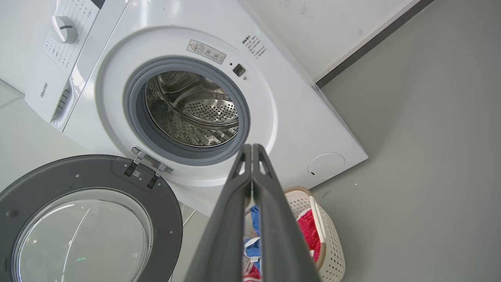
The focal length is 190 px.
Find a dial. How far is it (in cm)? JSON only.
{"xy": [63, 34], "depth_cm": 39.1}
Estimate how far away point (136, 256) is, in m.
0.528
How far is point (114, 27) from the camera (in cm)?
38.6
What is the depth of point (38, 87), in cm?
47.6
